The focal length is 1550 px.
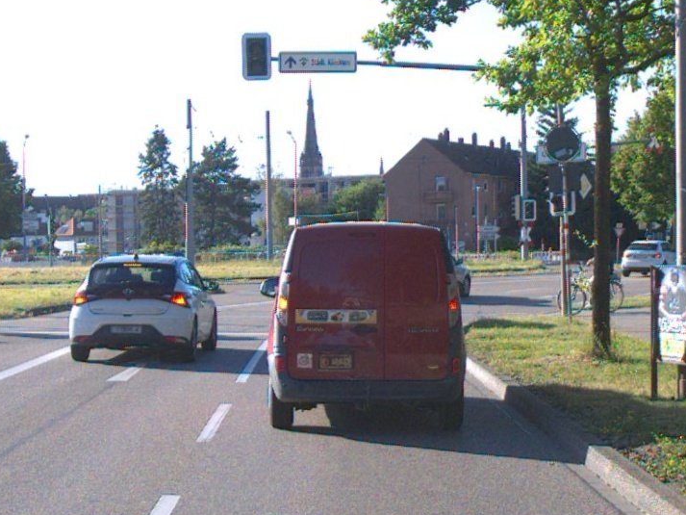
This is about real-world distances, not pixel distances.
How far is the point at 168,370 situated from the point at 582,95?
20.7 ft

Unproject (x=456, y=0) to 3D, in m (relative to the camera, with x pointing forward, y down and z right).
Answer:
(20.65, -3.25, 1.50)

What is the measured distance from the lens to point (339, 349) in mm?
13017

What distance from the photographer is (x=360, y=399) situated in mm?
12960

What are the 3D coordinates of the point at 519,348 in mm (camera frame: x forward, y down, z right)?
(21848, 1221, 2480)

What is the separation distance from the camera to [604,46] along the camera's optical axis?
1929 cm

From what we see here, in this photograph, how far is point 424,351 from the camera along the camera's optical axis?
13.1m

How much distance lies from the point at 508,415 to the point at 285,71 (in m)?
20.9

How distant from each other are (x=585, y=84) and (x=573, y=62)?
870 mm

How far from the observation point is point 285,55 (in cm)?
3489

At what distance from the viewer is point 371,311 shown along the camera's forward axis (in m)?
13.0

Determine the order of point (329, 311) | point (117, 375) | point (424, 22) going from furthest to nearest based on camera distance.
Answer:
point (424, 22), point (117, 375), point (329, 311)

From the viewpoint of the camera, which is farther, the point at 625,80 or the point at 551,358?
the point at 625,80

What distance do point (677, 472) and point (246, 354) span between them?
13.6 meters

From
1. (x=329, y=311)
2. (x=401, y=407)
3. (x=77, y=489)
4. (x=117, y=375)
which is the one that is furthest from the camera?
(x=117, y=375)

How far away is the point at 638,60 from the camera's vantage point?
21545mm

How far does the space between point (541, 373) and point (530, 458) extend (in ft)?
18.4

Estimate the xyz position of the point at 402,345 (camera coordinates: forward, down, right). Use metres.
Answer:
(13.06, 0.70, 0.50)

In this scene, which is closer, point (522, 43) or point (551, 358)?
point (551, 358)

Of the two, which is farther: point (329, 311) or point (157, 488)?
point (329, 311)

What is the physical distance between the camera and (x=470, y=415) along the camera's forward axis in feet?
45.5

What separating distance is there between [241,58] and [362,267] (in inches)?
864

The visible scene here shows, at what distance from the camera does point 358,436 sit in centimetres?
1316
